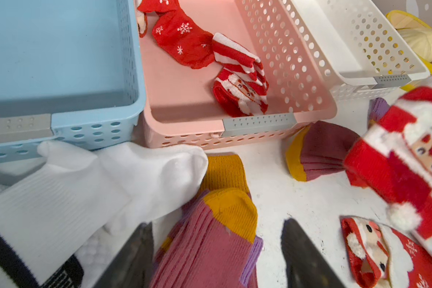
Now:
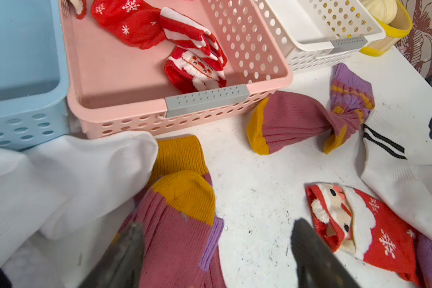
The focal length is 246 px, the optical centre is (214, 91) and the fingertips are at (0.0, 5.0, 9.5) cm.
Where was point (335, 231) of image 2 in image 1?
[372, 268]
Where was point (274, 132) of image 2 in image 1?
[311, 160]
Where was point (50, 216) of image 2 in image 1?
[115, 214]
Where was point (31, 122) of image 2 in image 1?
[107, 128]
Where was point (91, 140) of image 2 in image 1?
[150, 148]
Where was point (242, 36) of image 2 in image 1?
[285, 65]
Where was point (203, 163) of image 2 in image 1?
[244, 182]
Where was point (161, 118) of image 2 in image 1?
[214, 136]
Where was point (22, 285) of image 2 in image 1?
[92, 271]
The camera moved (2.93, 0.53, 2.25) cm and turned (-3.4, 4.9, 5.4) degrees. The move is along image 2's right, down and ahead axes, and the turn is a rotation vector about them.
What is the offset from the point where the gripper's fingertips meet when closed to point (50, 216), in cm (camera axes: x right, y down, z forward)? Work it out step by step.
Match in image 1: (115, 214)
Lens distortion: small
With the camera's turn undone = (115, 214) rotated by (3.4, -4.9, -5.4) degrees = (105, 210)
Disparity in x = 105 - 50 = 55 px
Pixels from centre = 105 - 214 = -109 px
Depth = (focal length · move right - pixels from centre · move ahead) / disparity = (246 · 2.93 - (-109) · 2.25) / 55 = (720.78 - (-245.25)) / 55 = 966.03 / 55 = 17.6 cm
Right of the camera ≈ -11.8 cm
Down from the camera ≈ 8.4 cm
Offset = (right, down, depth) - fingertips = (-11.8, 8.4, 17.6) - (0.0, 5.0, 9.5) = (-11.8, 3.4, 8.1) cm
Between the fingers? no
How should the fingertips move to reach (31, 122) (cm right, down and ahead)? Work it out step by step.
Match in image 1: (107, 128)
Lens distortion: small
With the camera's turn undone = (107, 128) rotated by (3.4, -4.9, -5.4) degrees = (86, 126)
Disparity in x = 86 - 31 = 55 px
Pixels from centre = 86 - 214 = -128 px
Depth = (focal length · move right - pixels from centre · move ahead) / disparity = (246 · 2.93 - (-128) · 2.25) / 55 = (720.78 - (-288)) / 55 = 1008.78 / 55 = 18.3 cm
Right of the camera = (x - centre x) · depth / focal length = (31 - 214) · 18.3 / 246 = -13.6 cm
Down from the camera = (y - centre y) · depth / focal length = (122 - 91) · 18.3 / 246 = 2.3 cm
Offset = (right, down, depth) - fingertips = (-13.6, 2.3, 18.3) - (0.0, 5.0, 9.5) = (-13.6, -2.7, 8.8) cm
Between the fingers? no
